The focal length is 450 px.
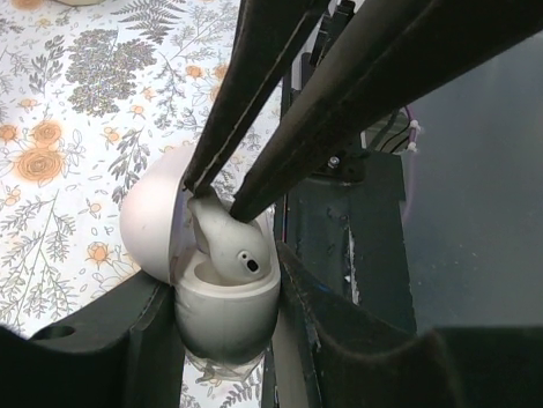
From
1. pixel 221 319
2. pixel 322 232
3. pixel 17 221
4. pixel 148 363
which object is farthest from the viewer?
pixel 322 232

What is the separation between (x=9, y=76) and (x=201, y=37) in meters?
0.238

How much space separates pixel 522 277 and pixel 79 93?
19.67 inches

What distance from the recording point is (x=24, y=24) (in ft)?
1.753

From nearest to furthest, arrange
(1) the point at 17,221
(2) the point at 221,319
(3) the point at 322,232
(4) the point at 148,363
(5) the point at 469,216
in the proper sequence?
(4) the point at 148,363 → (2) the point at 221,319 → (1) the point at 17,221 → (3) the point at 322,232 → (5) the point at 469,216

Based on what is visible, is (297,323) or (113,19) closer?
(297,323)

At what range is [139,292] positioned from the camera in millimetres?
94

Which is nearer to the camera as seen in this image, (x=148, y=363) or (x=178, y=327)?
(x=148, y=363)

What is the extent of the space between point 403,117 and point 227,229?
493 millimetres

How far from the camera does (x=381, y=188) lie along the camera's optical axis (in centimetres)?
49.1

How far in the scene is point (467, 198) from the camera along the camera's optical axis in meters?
0.508

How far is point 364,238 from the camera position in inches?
17.75

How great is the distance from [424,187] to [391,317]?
16.4 cm

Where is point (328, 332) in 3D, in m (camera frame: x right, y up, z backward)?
(0.009, -0.021, -0.076)

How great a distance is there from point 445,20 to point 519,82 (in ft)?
2.240

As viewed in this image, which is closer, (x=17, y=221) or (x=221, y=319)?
(x=221, y=319)

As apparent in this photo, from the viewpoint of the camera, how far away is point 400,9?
6.9 centimetres

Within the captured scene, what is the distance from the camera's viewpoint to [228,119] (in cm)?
8.5

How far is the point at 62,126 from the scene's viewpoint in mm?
457

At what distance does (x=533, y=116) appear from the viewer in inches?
24.13

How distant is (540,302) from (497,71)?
35.5 cm

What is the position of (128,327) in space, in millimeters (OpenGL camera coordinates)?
(-24, -21, -76)

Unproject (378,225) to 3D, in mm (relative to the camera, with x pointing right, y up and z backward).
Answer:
(106, -22, -462)
